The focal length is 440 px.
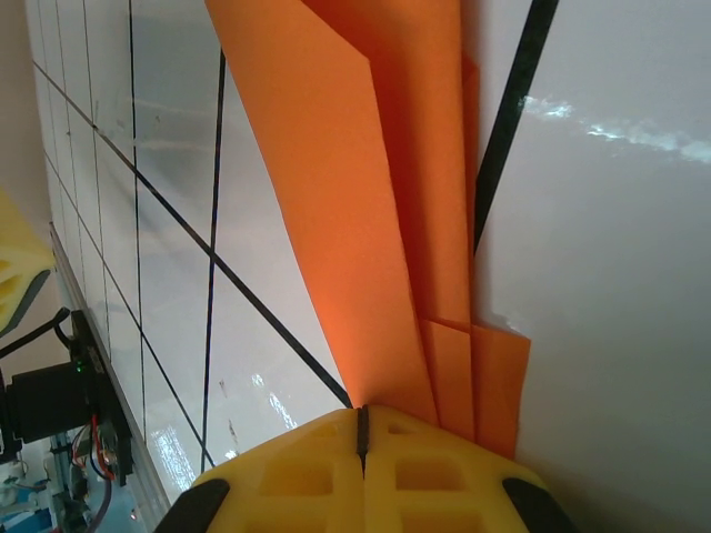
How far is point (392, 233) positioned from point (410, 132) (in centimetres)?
1.7

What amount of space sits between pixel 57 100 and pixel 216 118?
1.153 feet

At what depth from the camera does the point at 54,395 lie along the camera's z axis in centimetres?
38.5

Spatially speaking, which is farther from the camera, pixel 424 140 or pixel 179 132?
pixel 179 132

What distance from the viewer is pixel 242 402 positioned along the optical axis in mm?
158

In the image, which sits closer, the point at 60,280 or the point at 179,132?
the point at 179,132

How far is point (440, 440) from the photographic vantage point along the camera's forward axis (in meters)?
0.074

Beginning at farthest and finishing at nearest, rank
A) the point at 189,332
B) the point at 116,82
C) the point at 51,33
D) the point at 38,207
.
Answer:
1. the point at 38,207
2. the point at 51,33
3. the point at 116,82
4. the point at 189,332

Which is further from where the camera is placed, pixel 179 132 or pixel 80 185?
pixel 80 185

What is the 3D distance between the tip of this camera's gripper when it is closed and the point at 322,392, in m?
0.025

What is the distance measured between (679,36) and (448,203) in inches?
1.32

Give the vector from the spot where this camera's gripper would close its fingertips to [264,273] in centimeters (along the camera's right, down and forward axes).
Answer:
(-2.9, -3.4, 3.7)

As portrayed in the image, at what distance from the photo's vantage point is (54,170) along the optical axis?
0.481 meters

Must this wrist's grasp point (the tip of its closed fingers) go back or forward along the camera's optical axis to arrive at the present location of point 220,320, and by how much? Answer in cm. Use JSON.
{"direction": "forward", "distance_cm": 7.1}

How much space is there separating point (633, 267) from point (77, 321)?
1.769 feet

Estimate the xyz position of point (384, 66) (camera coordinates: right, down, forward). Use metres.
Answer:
(0.005, -0.033, 0.070)

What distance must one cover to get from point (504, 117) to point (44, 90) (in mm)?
535

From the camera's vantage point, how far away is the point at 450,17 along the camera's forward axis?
0.064 meters

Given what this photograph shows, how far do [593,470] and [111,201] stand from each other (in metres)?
0.299

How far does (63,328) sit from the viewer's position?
0.511 metres

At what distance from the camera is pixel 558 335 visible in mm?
63

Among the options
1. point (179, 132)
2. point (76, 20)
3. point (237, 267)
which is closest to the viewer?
point (237, 267)

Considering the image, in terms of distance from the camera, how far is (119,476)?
37.4 cm

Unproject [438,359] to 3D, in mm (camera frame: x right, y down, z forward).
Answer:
(15, 16, 77)

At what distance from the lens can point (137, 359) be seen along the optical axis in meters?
0.289

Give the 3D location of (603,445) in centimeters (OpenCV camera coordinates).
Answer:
(3.5, 2.4, 6.0)

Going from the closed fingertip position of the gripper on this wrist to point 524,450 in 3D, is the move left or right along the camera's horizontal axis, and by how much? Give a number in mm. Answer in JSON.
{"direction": "right", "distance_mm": 25}
